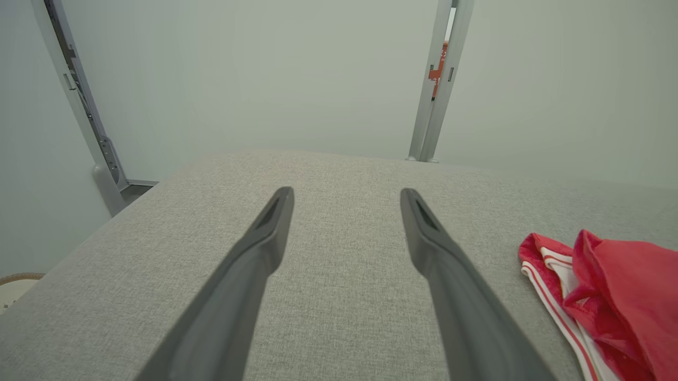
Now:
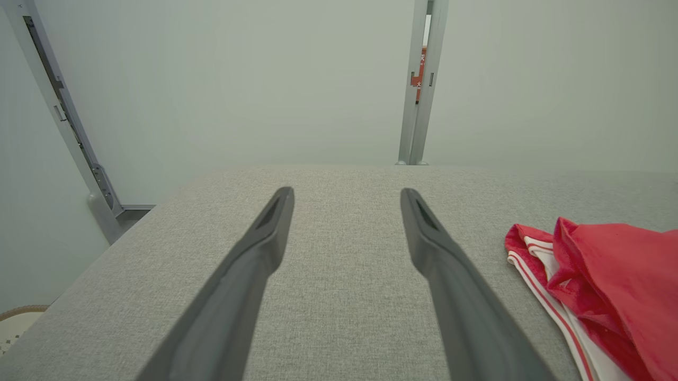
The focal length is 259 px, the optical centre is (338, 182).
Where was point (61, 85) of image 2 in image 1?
[73, 55]
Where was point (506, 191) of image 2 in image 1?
[522, 197]
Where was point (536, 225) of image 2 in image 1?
[553, 236]
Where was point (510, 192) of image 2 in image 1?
[527, 199]
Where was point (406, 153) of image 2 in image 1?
[417, 149]
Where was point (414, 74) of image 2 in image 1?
[433, 67]
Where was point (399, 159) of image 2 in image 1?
[410, 154]
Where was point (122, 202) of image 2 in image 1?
[127, 176]
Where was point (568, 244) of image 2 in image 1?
[590, 259]
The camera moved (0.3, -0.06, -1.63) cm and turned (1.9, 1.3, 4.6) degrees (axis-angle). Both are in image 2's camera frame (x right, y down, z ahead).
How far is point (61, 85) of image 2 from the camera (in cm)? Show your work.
Same point in image 1: (73, 55)
Lens distortion: too large to triangulate
Depth: about 70.2 cm
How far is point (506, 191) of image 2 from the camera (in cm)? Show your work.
Same point in image 1: (522, 197)
Lens distortion: small
Without the rotation = (522, 197) rotated by (-1.9, -1.3, -4.6) degrees = (515, 191)
Disparity in x = 515 - 506 = 9 px, too small to triangulate
Depth: about 38.8 cm
